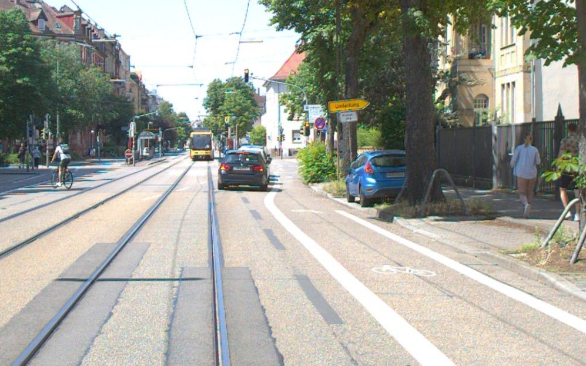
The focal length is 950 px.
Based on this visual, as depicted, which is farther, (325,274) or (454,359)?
(325,274)

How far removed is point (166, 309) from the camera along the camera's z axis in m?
8.94

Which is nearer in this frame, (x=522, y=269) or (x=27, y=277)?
(x=27, y=277)

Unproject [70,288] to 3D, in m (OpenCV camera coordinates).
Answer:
(-2.38, 1.08, 10.11)

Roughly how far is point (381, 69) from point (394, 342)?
1423 inches

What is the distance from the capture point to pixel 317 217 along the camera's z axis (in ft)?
70.6

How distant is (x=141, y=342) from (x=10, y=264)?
5.57 meters

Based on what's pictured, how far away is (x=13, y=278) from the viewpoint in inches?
431

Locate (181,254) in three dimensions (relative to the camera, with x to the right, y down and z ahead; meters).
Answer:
(-1.57, 0.97, 13.41)

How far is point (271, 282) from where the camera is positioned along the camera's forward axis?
10.8 meters

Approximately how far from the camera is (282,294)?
9.90 m

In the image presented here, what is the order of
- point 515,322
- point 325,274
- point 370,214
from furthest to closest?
point 370,214 → point 325,274 → point 515,322

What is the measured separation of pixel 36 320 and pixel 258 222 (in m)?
11.0

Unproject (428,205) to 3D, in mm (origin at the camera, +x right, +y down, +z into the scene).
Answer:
(2983, 477, 21270)

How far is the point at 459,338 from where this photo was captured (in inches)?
305

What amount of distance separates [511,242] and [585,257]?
13.0 ft

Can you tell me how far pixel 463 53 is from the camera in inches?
1915

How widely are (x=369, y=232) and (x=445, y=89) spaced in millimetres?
36130

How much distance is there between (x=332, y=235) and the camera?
16961mm

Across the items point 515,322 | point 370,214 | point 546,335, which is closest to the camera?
point 546,335

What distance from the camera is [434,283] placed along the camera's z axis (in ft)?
36.1

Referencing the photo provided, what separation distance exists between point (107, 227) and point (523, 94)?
1243 inches

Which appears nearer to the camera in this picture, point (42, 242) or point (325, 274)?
point (325, 274)
